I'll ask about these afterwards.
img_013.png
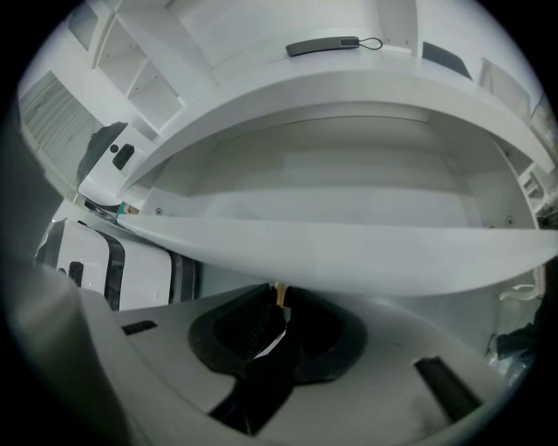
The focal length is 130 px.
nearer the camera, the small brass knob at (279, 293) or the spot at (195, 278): small brass knob at (279, 293)
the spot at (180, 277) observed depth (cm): 77
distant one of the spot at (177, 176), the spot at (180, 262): spot at (180, 262)
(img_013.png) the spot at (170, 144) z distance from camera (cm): 8
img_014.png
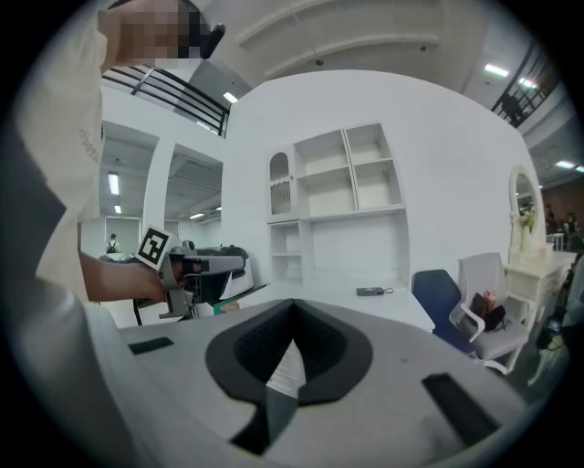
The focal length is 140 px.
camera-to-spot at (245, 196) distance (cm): 160
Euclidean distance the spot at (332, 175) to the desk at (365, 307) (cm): 90
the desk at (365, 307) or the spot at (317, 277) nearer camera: desk at (365, 307)
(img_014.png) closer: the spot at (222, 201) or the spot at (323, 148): spot at (323, 148)
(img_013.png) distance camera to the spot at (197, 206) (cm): 23
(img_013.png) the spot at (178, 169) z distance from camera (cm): 22
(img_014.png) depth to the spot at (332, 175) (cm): 99
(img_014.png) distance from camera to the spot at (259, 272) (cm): 146
